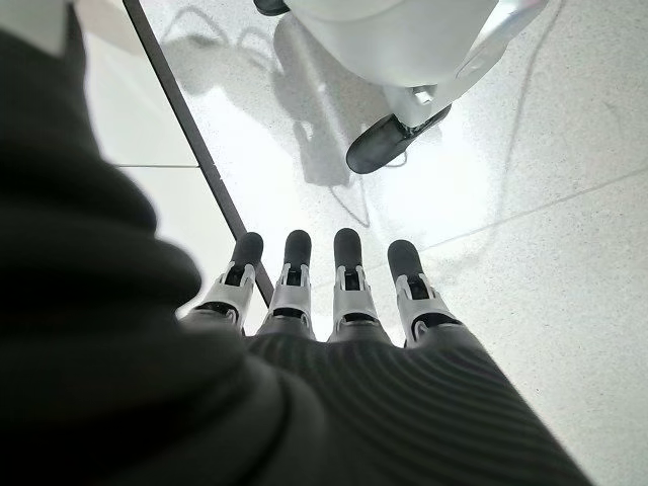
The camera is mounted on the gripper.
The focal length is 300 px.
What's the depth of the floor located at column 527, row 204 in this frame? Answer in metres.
0.490 metres.
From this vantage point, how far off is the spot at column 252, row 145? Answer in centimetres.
57.0 centimetres.
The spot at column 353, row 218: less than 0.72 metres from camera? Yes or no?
Yes.
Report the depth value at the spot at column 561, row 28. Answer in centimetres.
42.4 centimetres.
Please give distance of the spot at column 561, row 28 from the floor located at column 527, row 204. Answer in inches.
10.0 inches.
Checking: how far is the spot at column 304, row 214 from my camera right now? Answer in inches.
22.6 inches.
